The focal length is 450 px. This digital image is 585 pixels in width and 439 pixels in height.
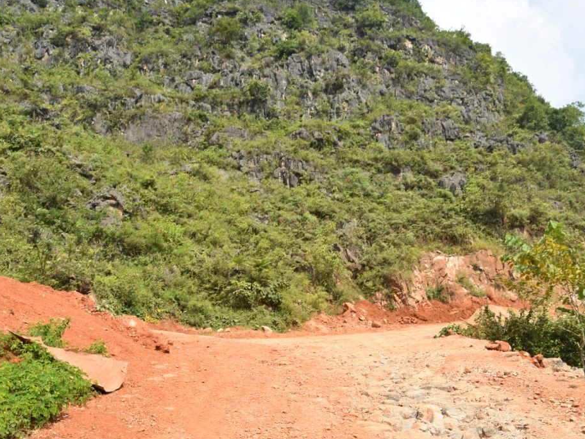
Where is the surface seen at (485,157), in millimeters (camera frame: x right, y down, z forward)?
(13162, -4202, 29942)

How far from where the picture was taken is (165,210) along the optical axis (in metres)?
19.6

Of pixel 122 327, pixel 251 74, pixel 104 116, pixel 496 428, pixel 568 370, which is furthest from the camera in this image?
pixel 251 74

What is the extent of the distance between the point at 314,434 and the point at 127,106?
1101 inches

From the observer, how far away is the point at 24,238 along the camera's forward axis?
14.7 m

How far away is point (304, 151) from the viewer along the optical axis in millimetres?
28115

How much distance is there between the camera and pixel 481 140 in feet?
107

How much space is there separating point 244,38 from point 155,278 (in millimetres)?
29378

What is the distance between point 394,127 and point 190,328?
23803 millimetres

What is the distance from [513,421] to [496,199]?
19.9 metres

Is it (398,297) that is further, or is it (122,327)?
(398,297)

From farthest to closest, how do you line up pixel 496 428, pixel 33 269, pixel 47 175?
pixel 47 175 > pixel 33 269 > pixel 496 428

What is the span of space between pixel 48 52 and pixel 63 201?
20768mm

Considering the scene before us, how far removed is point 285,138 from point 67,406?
25.3 m

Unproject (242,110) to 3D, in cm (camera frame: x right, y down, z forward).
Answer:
(-358, -790, 3262)

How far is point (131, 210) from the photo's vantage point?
1829 cm

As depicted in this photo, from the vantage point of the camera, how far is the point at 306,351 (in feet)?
34.0

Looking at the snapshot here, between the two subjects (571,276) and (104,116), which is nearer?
(571,276)

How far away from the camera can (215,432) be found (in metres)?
5.65

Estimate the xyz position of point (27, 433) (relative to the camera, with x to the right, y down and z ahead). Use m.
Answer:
(-2.92, 2.36, 5.10)

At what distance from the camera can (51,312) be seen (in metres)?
8.77

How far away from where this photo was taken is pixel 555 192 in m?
26.9

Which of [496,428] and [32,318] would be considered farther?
[32,318]
